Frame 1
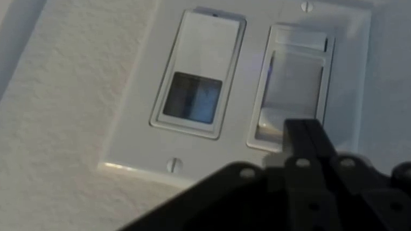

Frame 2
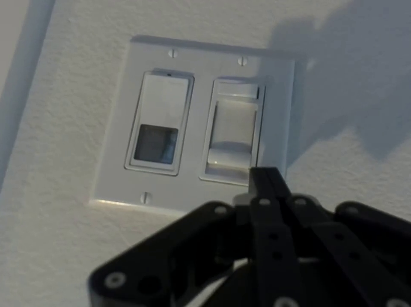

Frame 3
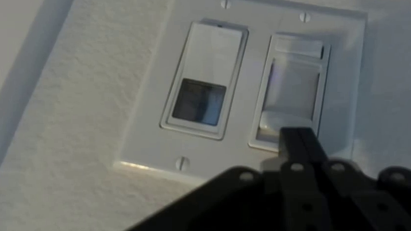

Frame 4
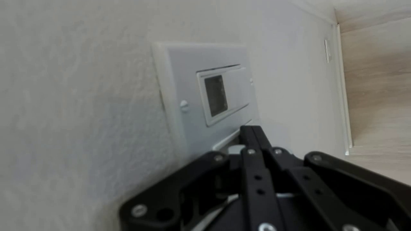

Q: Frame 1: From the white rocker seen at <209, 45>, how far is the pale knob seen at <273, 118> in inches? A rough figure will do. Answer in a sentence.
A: The real-world distance between the white rocker seen at <209, 45> and the pale knob seen at <273, 118> is approximately 2 in.
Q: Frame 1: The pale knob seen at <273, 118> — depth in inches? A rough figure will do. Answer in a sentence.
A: From the lens, the pale knob seen at <273, 118> is about 7 in away.
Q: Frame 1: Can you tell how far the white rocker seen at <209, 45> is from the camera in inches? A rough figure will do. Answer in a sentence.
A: Seen from the camera, the white rocker seen at <209, 45> lies at a depth of 8 in.
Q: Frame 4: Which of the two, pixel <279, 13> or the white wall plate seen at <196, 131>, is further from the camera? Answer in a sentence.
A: Comparing the white wall plate seen at <196, 131> and pixel <279, 13>, the more distant object is pixel <279, 13>.
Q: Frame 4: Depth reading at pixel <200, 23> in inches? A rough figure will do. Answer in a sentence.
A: Pixel <200, 23> lies at roughly 6 in from the camera.
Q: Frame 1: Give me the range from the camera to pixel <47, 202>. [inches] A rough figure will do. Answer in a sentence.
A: The distance from the camera to pixel <47, 202> comes out to 7 in.
